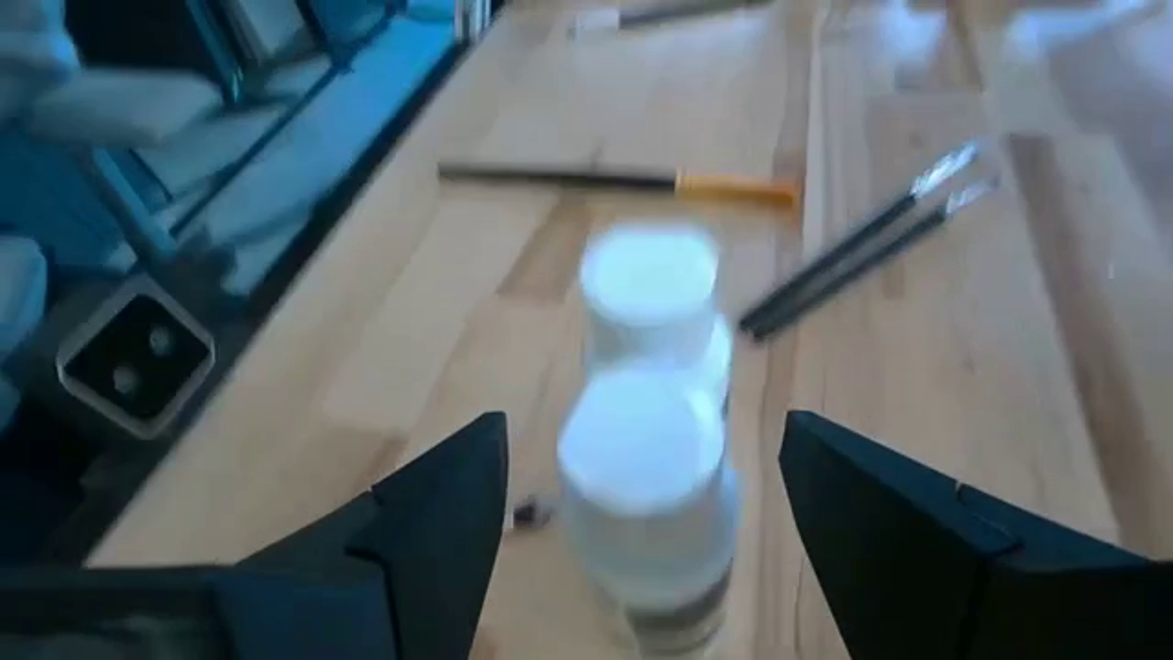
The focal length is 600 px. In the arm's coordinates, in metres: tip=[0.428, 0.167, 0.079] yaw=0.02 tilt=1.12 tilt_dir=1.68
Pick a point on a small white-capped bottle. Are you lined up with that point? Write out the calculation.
Small white-capped bottle: at (649, 477)
Spot straight below the gripper: (655, 430)
Gap right in the image ≈ 0.000 m
Gap up in the image ≈ -0.017 m
Image right, in the arm's axes = (cos(yaw), sin(yaw)) = (cos(0.02), sin(0.02)) = (1.000, 0.020)
Image up, in the arm's axes = (-sin(yaw), cos(yaw)) = (-0.020, 1.000)
Move = gap right × image right + gap up × image up = 0.000 × (1.000, 0.020) + (-0.017) × (-0.020, 1.000) = (0.000, -0.017) m
New position = tip + move = (0.428, 0.167) + (0.000, -0.017) = (0.428, 0.150) m
Length of the move = √(0.000² + (-0.017)²) = 0.017 m
Lined up (within 0.02 m)? 0.017 < 0.02, so yes
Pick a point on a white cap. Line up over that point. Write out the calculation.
White cap: at (649, 263)
Spot straight below the gripper: (655, 430)
Gap right in the image ≈ 0.002 m
Gap up in the image ≈ 0.027 m
Image right, in the arm's axes = (cos(yaw), sin(yaw)) = (cos(0.02), sin(0.02)) = (1.000, 0.020)
Image up, in the arm's axes = (-sin(yaw), cos(yaw)) = (-0.020, 1.000)
Move = gap right × image right + gap up × image up = 0.002 × (1.000, 0.020) + 0.027 × (-0.020, 1.000) = (0.001, 0.027) m
New position = tip + move = (0.428, 0.167) + (0.001, 0.027) = (0.429, 0.194) m
Length of the move = √(0.001² + 0.027²) = 0.027 m
Lined up before the move (within 0.02 m)? 0.027 ≥ 0.02, so no
